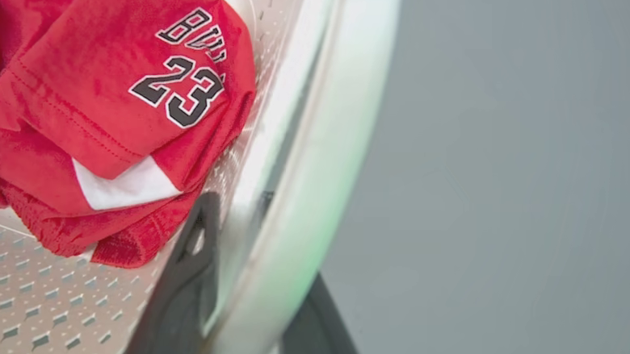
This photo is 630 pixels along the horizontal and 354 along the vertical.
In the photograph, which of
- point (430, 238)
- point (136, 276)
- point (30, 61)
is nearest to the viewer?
point (30, 61)

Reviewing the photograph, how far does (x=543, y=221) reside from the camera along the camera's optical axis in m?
0.41

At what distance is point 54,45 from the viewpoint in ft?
0.53

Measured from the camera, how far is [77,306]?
6.59 inches

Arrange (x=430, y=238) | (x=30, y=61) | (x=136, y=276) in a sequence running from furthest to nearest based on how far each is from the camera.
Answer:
(x=430, y=238) > (x=136, y=276) > (x=30, y=61)

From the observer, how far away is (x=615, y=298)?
432 millimetres

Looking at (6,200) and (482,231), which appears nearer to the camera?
(6,200)

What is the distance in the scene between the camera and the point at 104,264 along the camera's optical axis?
0.19 m

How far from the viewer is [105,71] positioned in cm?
17.1

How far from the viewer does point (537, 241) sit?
16.15 inches

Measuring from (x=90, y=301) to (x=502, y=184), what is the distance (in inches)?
14.29

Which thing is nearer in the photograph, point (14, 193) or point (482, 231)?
point (14, 193)

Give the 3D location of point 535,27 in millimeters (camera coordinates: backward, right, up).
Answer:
(-399, 195, 135)

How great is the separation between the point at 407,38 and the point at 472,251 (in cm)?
20.2

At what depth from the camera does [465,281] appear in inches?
15.53

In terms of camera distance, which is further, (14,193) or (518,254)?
(518,254)

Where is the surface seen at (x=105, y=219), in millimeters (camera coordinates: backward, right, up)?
(-180, -103, -21)

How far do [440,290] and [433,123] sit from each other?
0.502 ft

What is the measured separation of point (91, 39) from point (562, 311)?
461mm

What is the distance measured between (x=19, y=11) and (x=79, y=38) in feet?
0.12

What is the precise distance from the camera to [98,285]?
183mm

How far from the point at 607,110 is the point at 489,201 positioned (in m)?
0.14

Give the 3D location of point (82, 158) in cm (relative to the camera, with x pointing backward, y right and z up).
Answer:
(-16.3, -10.4, 0.9)
